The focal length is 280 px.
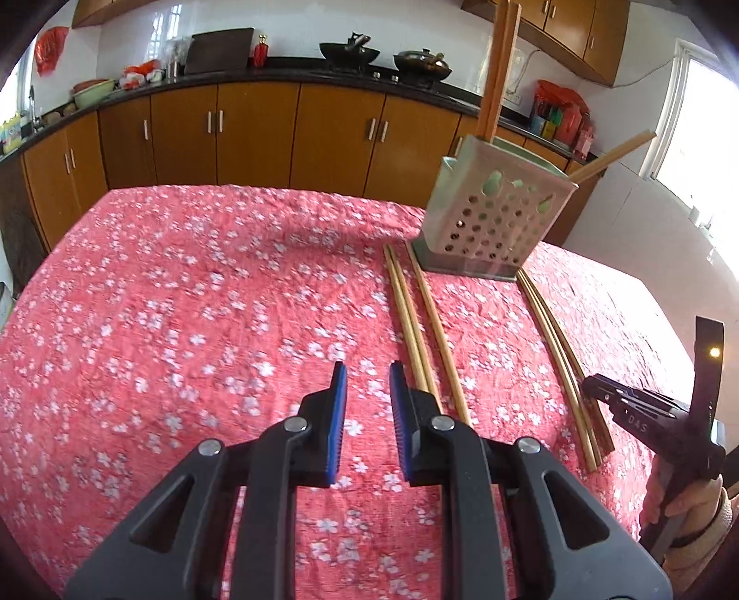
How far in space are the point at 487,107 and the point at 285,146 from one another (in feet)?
4.024

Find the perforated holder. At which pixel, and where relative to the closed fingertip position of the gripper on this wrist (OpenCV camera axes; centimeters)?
[499, 221], offset (12.7, -11.2, 11.5)

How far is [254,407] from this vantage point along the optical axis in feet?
0.507

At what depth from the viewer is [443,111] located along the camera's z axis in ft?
3.545

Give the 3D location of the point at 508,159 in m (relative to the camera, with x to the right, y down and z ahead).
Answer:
(0.115, -0.116, 0.191)

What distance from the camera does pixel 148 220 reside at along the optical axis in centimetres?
25.1

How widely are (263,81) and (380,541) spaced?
1.388 meters

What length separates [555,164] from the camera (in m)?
1.270

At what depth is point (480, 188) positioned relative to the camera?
215mm

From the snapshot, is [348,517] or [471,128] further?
[471,128]

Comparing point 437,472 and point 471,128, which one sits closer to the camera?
point 437,472

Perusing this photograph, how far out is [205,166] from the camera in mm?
1114

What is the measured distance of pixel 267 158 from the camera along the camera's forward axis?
1.156 metres

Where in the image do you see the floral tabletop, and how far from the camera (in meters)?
(184,300), 0.195 meters

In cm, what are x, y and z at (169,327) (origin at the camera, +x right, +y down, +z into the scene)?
(-15.0, 1.9, 17.5)

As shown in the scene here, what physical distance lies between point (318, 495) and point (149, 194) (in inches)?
16.23

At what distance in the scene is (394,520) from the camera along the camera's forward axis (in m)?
0.123

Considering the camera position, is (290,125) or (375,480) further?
(290,125)

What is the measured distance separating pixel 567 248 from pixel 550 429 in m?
2.078
